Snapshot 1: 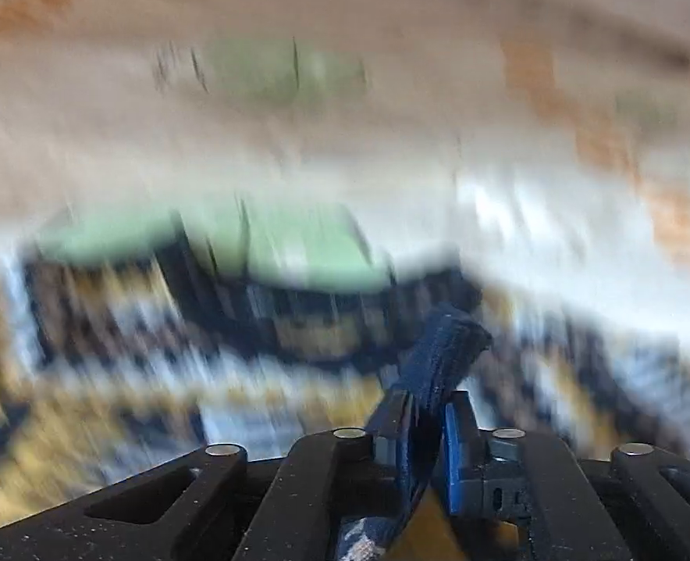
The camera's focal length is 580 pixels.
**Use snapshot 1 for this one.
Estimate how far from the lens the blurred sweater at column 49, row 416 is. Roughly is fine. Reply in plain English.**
Estimated at 226mm.

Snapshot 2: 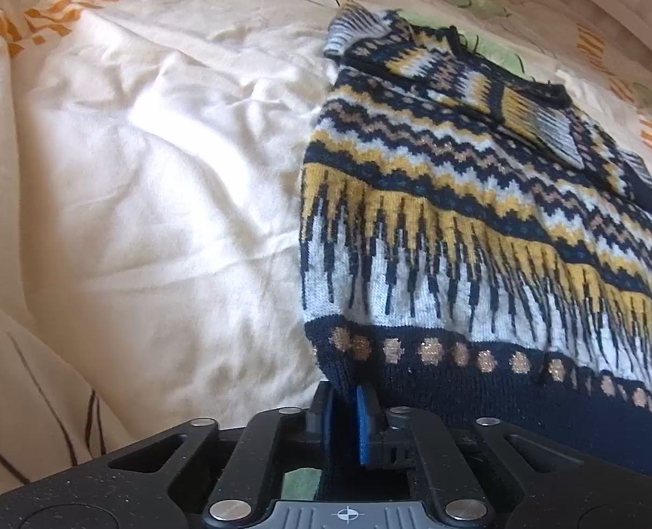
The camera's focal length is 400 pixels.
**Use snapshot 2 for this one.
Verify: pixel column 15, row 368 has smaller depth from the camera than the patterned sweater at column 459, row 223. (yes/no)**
yes

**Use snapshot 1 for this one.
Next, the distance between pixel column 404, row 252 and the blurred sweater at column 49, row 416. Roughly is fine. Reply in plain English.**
Estimated: 241mm.

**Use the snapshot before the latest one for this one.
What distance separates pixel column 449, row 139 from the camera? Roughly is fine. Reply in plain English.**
About 594mm.

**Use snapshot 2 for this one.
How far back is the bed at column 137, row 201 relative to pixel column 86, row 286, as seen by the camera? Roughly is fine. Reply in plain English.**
Roughly 28mm.

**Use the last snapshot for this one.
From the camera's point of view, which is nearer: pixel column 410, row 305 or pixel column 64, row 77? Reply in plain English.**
Pixel column 410, row 305 sits closer.

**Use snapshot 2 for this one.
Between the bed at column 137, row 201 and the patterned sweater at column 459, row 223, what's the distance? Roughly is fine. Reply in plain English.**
They're about 170mm apart.

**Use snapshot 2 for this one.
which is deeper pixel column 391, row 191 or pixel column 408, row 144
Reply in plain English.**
Pixel column 408, row 144 lies farther out.

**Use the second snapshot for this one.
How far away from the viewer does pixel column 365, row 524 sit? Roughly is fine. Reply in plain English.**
Close to 51mm.

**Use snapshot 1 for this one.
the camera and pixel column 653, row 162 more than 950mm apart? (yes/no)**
no

